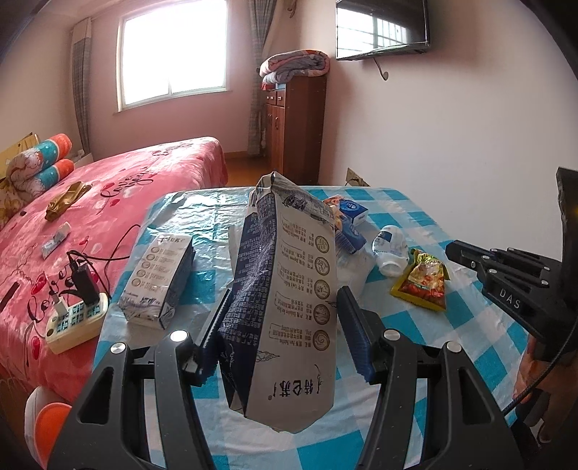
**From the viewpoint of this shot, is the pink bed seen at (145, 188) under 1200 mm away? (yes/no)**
yes

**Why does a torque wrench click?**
It clicks to signal that the set tightening torque has been reached.

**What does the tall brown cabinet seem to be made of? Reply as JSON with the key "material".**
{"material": "wood"}

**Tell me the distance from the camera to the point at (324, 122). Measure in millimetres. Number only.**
1494

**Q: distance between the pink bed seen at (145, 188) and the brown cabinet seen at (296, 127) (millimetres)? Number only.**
1172

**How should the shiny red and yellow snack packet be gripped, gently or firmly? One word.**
Gently

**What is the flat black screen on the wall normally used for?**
Watching programmes or videos

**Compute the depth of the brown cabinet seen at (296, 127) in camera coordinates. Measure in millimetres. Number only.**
1490

